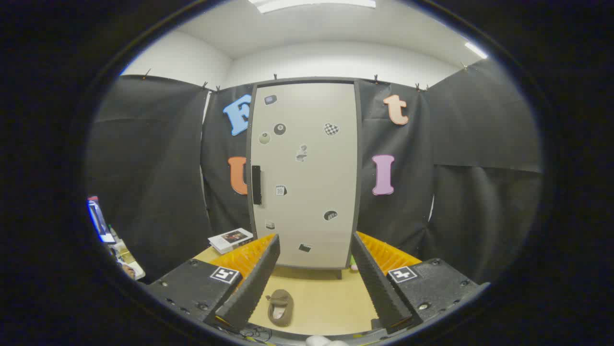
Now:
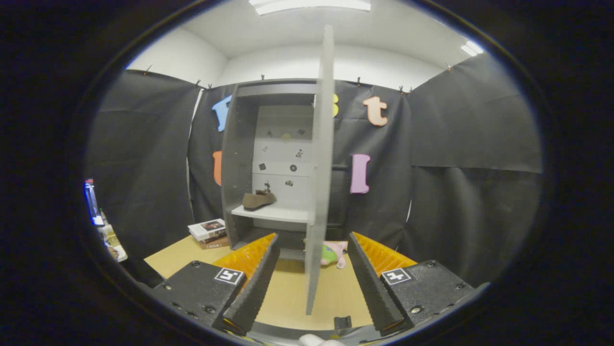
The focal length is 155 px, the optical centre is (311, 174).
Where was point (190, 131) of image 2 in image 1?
[201, 137]
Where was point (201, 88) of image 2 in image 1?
[209, 91]
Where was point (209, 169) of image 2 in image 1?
[226, 176]
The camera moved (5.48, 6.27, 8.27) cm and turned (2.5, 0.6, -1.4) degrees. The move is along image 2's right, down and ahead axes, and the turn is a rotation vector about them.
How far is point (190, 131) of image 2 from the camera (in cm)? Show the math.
In image 1: (201, 137)
Lens distortion: too large to triangulate
Estimated depth ≈ 90.6 cm
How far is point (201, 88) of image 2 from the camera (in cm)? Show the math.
In image 1: (209, 91)
Lens distortion: too large to triangulate
Estimated depth ≈ 86.1 cm
